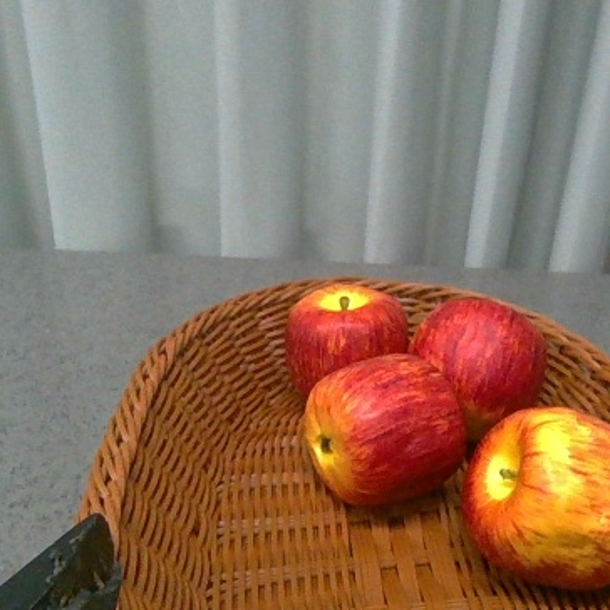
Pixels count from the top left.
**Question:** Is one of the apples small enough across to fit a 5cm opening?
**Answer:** no

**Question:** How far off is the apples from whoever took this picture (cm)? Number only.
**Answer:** 27.6

